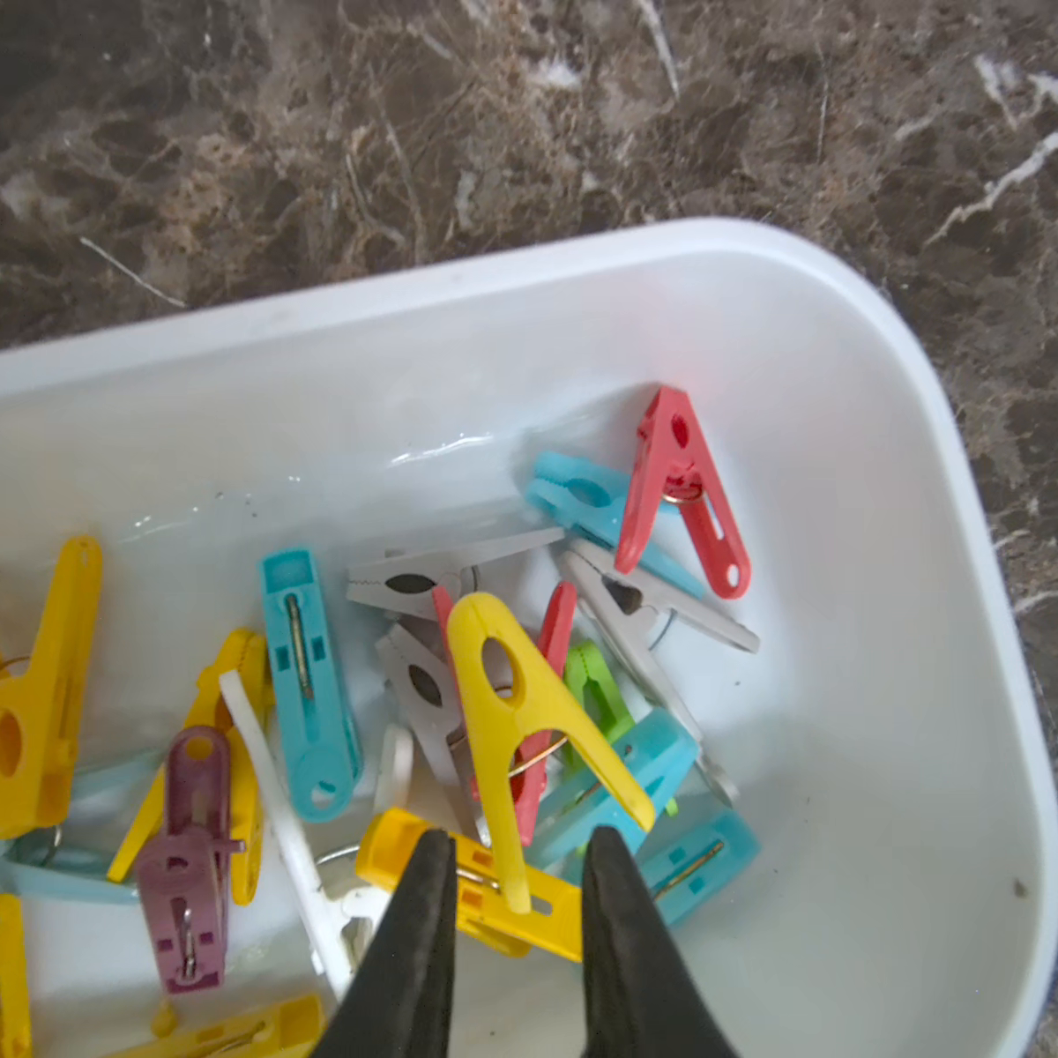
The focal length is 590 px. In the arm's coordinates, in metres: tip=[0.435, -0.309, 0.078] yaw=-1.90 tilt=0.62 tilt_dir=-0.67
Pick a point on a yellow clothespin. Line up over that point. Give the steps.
Yellow clothespin: at (536, 725)
Spot straight below the gripper: (488, 809)
Error right in the picture ≈ 0.008 m
Error up in the picture ≈ 0.017 m
Picture right, in the arm's axes = (cos(yaw), sin(yaw)) = (cos(-1.90), sin(-1.90)) = (-0.323, -0.946)
Picture up, in the arm's axes = (-sin(yaw), cos(yaw)) = (0.946, -0.323)
Move = error right × picture right + error up × picture up = 0.008 × (-0.323, -0.946) + 0.017 × (0.946, -0.323) = (0.013, -0.013) m
Goal = tip + move = (0.435, -0.309) + (0.013, -0.013) = (0.448, -0.322) m
Length of the move = √(0.013² + (-0.013)²) = 0.018 m
Lined up to begin with (within 0.02 m)? 0.018 < 0.02, so yes
